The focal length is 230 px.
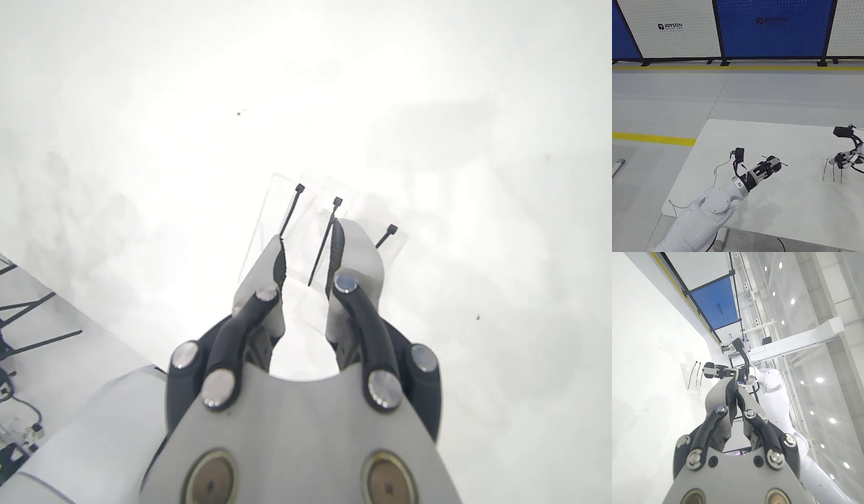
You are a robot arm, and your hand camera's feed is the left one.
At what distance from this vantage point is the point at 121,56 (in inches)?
7.68

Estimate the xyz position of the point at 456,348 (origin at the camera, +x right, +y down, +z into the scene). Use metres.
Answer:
(0.120, 0.087, 0.174)

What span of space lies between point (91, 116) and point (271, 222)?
23.4 centimetres

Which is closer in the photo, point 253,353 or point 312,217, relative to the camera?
point 253,353

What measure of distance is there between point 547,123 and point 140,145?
0.32 metres

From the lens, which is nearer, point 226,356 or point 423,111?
point 226,356

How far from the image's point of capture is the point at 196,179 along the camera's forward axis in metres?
0.21

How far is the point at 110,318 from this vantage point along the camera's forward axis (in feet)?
1.06

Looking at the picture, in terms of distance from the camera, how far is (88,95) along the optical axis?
0.720 ft

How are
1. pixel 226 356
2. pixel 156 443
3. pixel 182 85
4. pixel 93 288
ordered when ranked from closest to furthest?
pixel 226 356
pixel 182 85
pixel 93 288
pixel 156 443

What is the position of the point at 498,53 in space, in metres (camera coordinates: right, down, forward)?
(0.105, -0.104, 0.119)

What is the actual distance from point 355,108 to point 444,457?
320 millimetres

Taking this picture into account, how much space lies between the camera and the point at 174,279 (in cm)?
25.5

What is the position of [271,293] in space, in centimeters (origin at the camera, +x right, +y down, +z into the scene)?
(-1.3, 1.8, 7.5)

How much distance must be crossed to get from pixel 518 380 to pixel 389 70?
0.800 ft

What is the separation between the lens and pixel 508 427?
0.18m

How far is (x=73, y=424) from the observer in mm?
392

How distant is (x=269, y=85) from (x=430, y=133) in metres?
0.12

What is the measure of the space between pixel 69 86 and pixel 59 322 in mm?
2883

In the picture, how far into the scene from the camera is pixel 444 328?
17.3 centimetres

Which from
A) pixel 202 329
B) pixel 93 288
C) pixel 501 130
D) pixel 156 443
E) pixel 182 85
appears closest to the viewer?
pixel 501 130

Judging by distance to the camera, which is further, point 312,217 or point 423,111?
point 312,217

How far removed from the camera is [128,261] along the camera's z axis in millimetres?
273
